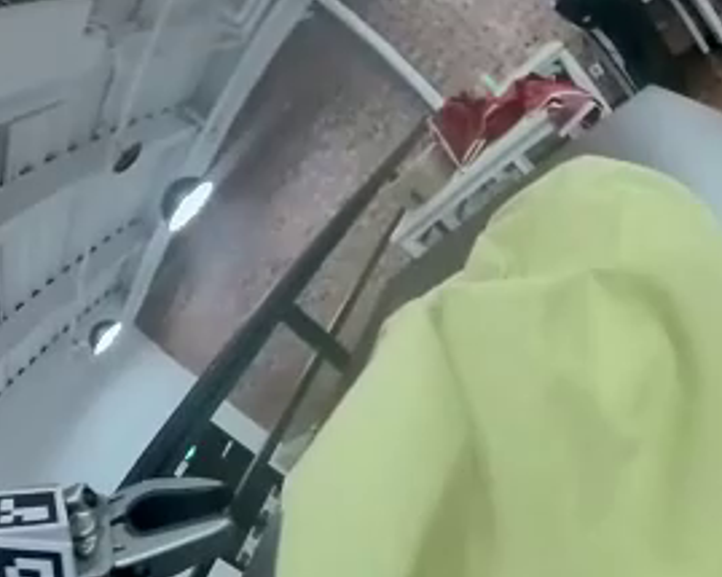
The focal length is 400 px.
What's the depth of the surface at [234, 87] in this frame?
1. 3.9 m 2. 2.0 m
1

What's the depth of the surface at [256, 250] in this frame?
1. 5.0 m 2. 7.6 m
1

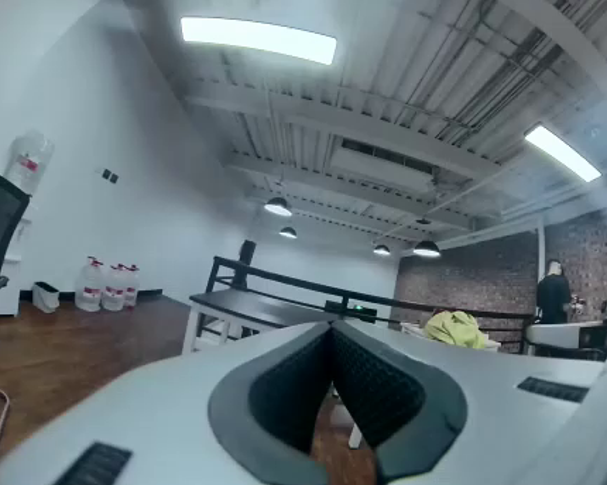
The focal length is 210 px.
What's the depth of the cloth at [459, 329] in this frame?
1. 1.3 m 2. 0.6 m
1

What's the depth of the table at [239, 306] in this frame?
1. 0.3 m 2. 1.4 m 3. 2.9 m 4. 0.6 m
2

